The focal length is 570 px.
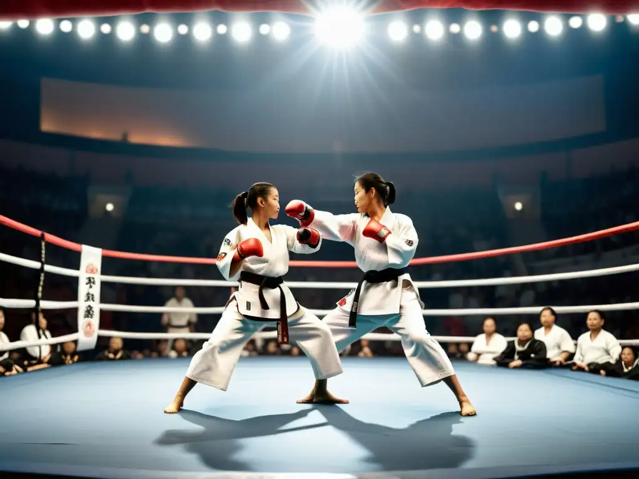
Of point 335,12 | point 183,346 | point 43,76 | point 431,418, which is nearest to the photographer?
point 431,418

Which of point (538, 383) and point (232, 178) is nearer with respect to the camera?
point (538, 383)

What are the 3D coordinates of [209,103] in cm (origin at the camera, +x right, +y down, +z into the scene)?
(-212, -263, 1111)

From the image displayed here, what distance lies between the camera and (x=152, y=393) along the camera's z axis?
8.64 feet

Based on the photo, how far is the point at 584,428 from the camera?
6.11ft

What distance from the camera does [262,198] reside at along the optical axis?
2.45 metres

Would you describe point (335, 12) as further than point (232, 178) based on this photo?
No

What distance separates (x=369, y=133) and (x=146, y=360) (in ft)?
25.7

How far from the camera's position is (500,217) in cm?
1031

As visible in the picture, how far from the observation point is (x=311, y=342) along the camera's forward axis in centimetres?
242

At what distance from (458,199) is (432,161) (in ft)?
3.29

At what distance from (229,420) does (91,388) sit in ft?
3.47

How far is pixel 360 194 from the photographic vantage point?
247cm

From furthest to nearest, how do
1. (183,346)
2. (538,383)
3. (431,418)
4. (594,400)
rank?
(183,346), (538,383), (594,400), (431,418)

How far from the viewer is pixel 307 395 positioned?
2.63 m

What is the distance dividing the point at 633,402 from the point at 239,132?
380 inches

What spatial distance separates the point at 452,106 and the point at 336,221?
943cm

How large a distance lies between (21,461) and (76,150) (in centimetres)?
988

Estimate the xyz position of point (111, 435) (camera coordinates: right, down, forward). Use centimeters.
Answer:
(-63, 60, 174)

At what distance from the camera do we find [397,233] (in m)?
2.45

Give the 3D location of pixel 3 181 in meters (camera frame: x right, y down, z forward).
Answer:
(-4.82, -0.88, 8.73)

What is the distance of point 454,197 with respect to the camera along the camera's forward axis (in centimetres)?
1087
